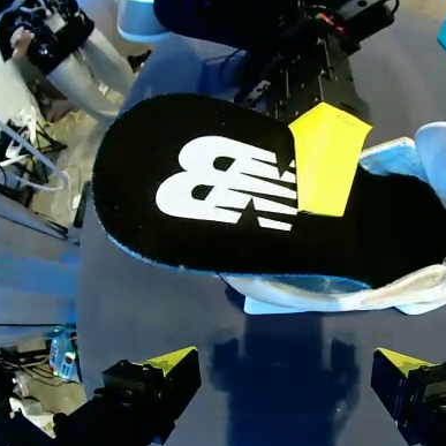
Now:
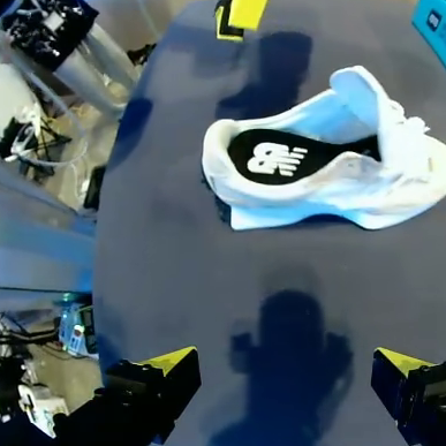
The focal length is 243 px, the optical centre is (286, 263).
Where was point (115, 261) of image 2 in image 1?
[99, 326]
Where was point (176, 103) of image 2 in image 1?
hidden
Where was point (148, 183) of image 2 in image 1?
hidden
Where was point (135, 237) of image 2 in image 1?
[120, 302]
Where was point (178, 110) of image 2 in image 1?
hidden
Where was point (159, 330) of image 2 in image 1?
hidden
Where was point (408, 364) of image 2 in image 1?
on the gripper
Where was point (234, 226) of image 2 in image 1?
[246, 305]
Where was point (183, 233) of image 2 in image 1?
[180, 306]
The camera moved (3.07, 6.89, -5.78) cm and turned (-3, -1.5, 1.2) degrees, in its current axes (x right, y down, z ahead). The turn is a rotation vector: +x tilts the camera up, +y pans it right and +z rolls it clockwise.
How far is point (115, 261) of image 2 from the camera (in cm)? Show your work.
Same point in image 1: (99, 326)
Lens distortion: too large to triangulate
Estimated depth ~ 27.8 cm
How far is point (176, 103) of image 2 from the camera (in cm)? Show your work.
Same point in image 1: hidden, so can't triangulate
Estimated depth ~ 30.3 cm
